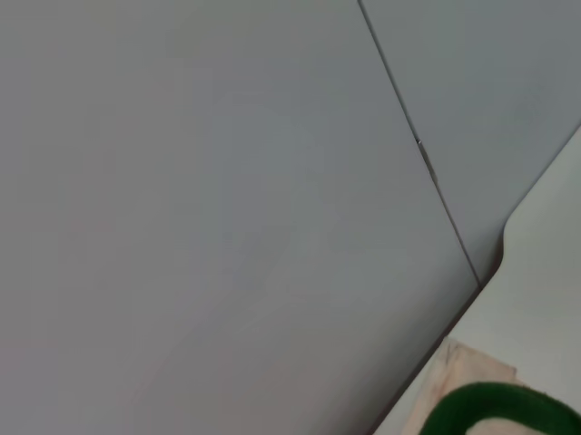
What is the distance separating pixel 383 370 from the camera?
1.608ft

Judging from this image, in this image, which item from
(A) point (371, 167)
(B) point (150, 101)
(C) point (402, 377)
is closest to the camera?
(B) point (150, 101)

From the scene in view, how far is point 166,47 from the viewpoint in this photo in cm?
28.3

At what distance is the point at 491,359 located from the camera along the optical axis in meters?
0.457

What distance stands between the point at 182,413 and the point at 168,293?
0.300 ft

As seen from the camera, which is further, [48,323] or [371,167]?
[371,167]

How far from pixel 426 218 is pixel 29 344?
30.6 centimetres

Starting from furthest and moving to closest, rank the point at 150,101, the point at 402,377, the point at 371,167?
the point at 402,377, the point at 371,167, the point at 150,101

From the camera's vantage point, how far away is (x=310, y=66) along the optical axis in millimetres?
340

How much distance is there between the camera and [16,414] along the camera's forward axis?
0.294 metres

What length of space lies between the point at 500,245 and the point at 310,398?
24.3cm

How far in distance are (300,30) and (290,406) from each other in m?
0.277

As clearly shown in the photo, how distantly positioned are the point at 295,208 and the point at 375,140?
3.13 inches

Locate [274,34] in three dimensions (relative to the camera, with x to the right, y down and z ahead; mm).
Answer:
(-5, -106, 318)

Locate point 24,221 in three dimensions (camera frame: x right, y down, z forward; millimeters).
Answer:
(-125, 1, 267)

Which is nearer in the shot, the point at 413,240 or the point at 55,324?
the point at 55,324

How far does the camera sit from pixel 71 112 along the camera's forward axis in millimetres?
266

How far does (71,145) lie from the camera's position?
27.0 cm

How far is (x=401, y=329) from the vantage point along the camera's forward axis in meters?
0.486

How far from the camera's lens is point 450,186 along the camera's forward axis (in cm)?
46.1

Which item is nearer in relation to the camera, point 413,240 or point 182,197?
point 182,197

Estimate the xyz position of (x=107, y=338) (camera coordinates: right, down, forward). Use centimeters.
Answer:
(-9.9, 6.7, 31.4)
